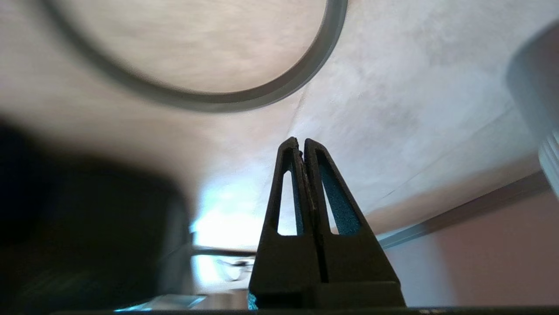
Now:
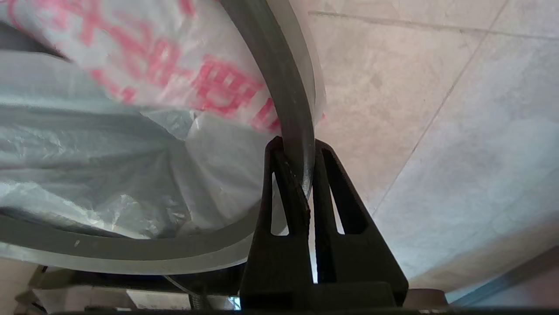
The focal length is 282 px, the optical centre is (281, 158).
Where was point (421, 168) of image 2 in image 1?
[318, 125]
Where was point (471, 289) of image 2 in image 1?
[391, 234]
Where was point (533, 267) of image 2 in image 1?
[448, 218]
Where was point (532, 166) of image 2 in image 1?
[454, 126]
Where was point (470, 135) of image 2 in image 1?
[375, 85]
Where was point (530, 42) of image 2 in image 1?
out of view
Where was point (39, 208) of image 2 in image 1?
out of view
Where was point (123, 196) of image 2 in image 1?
out of view
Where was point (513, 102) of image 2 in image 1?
[433, 39]
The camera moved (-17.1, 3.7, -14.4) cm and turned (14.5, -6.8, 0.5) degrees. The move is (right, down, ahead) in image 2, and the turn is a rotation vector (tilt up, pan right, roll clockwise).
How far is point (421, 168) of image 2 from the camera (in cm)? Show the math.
Same point in image 1: (318, 125)
Lens distortion: small
Without the rotation = (318, 125) rotated by (-14.5, 6.8, -0.5) degrees = (353, 196)
Parallax in x = 353 − 421 = -68 px
Pixels from centre = 353 − 281 = 72 px
Depth = (focal length × move right − pixels from centre × move ahead) / parallax = (282 × (-17.1) − 72 × (-14.4)) / (-68) = (-4822.2 − (-1036.8)) / (-68) = -3785.4 / (-68) = 55.7 cm
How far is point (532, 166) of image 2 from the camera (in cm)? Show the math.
Same point in image 1: (454, 126)
Lens distortion: small
Without the rotation = (454, 126) rotated by (-14.5, 6.8, -0.5) degrees = (505, 196)
Parallax in y = 196 − 166 = 30 px
Pixels from centre = 196 − 158 = 38 px
Depth = (focal length × move down − pixels from centre × move ahead) / parallax = (282 × 3.7 − 38 × (-14.4)) / 30 = (1043.4 − (-547.2)) / 30 = 1590.6 / 30 = 53.0 cm
